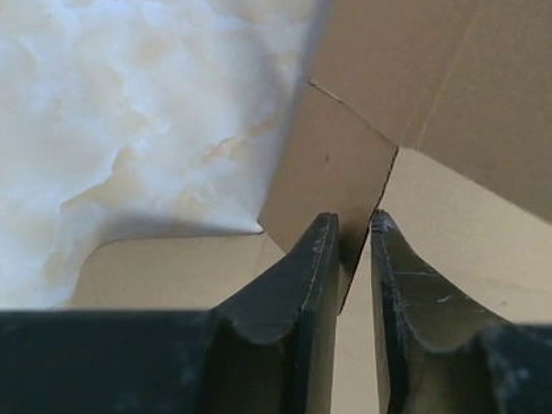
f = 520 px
**Question:** am i left of the cardboard at pixel (547,25)
Return a boolean.
**Answer:** True

**Question:** What is the depth gap between the gripper fingertips and the cardboard at pixel (547,25), along the approach direction only?
**Answer:** Approximately 0.013 metres.

